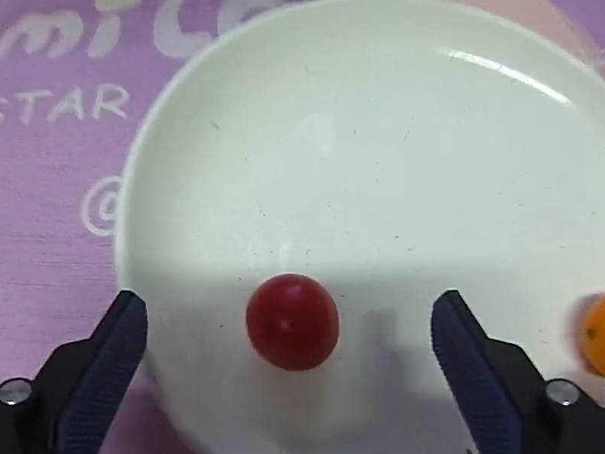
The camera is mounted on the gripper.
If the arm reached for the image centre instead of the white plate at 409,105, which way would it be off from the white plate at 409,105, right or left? Left
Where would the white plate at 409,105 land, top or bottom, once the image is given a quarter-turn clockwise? Bottom
